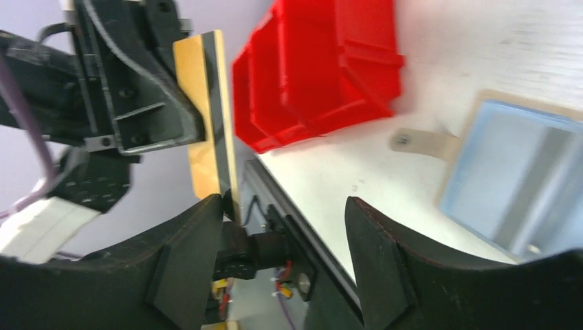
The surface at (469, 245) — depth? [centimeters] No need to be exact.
Approximately 24 cm
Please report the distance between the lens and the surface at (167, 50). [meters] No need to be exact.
Approximately 0.18 m
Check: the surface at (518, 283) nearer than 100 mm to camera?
Yes
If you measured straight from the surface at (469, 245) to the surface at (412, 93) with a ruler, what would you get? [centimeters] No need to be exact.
Approximately 14 cm
